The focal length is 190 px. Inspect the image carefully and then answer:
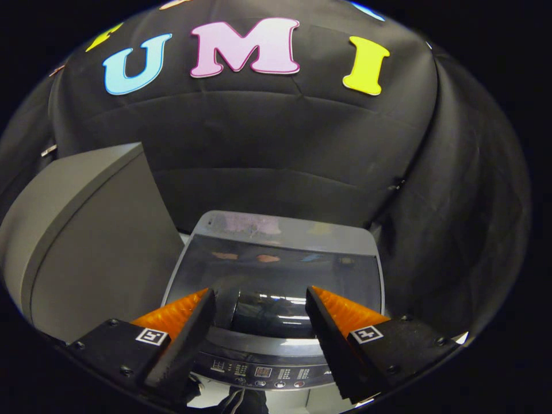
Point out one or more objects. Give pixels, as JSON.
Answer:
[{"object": "washing machine", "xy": [269, 270]}]

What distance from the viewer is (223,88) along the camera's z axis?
48.2 centimetres

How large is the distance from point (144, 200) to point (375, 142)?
2.486ft

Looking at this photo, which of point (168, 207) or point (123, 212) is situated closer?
point (123, 212)

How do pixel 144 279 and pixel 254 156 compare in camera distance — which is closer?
pixel 144 279

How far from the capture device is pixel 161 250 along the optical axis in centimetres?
27.3

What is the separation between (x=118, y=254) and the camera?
16.1 centimetres

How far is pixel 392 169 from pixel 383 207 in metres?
0.265

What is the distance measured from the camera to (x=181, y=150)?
64.6cm

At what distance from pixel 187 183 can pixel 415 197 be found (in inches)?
40.43

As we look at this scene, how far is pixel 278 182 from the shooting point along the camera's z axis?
0.776 m

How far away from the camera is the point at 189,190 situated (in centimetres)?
79.3

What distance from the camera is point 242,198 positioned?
84.3 cm

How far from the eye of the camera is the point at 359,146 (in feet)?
2.112

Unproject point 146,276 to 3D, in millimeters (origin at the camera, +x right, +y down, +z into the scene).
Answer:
(-193, 119, 215)

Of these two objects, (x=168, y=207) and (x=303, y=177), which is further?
(x=168, y=207)

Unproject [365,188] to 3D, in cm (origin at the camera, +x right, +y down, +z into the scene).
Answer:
(41.1, -10.1, 79.6)

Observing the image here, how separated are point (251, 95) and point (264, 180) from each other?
1.285 feet
